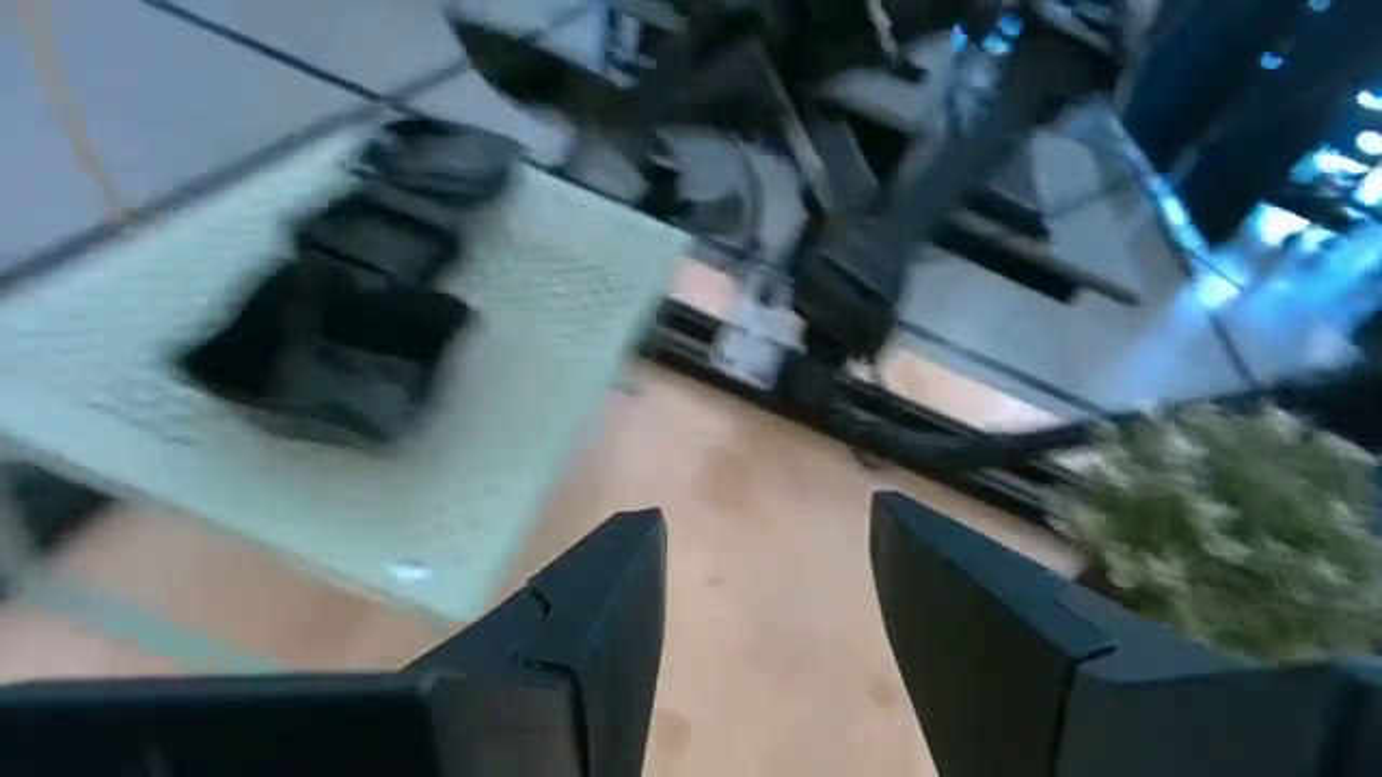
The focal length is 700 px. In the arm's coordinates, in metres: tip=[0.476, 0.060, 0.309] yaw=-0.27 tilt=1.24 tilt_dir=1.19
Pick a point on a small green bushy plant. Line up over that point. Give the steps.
Small green bushy plant: at (1231, 519)
Spot straight below the gripper: below the image
Gap right in the image ~ 0.341 m
Gap up in the image ~ 0.181 m
Image right, in the arm's axes = (cos(yaw), sin(yaw)) = (cos(-0.27), sin(-0.27)) = (0.964, -0.267)
Image up, in the arm's axes = (-sin(yaw), cos(yaw)) = (0.267, 0.964)
Move = gap right * image right + gap up * image up = 0.341 * (0.964, -0.267) + 0.181 * (0.267, 0.964) = (0.377, 0.083) m
Target = tip + move = (0.476, 0.060) + (0.377, 0.083) = (0.853, 0.143) m
Distance to move = sqrt(0.377**2 + 0.083**2) = 0.386 m
Lined up before moving (within 0.02 m)? 0.386 >= 0.02, so no
